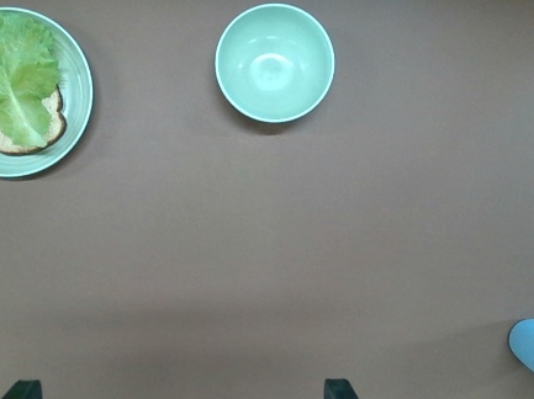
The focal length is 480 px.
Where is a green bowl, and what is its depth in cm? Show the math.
Location: (275, 51)
Endpoints: (275, 4), (275, 122)
Size in pixels = 122 - 4 = 118 px
Actual size: about 13.4 cm
Depth = focal length * actual size / size in pixels = 480 * 13.4 / 118 = 54.5 cm
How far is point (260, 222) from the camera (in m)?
0.595
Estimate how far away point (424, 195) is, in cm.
60.0
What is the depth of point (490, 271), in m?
0.605
